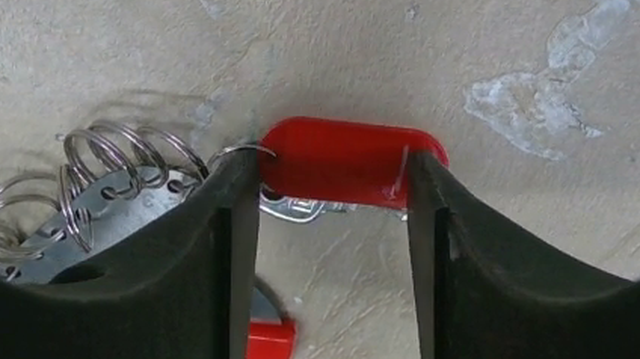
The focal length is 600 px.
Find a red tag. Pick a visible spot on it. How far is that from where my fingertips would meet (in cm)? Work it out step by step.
Where the fingertips would meet: pixel (334, 163), depth ≈ 15.0 cm
Red tag: pixel (337, 160), depth ≈ 14.2 cm
Forward = object depth - fingertip depth = 14.2 - 15.0 = -0.8 cm
Right of the fingertips ≈ 0.1 cm
Down from the fingertips ≈ -0.1 cm
Total distance = √(forward² + right² + down²) = √((-0.8)² + 0.1² + (-0.1)²) = 0.8 cm
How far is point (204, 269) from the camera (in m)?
0.083
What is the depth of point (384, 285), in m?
0.173
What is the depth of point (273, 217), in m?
0.161
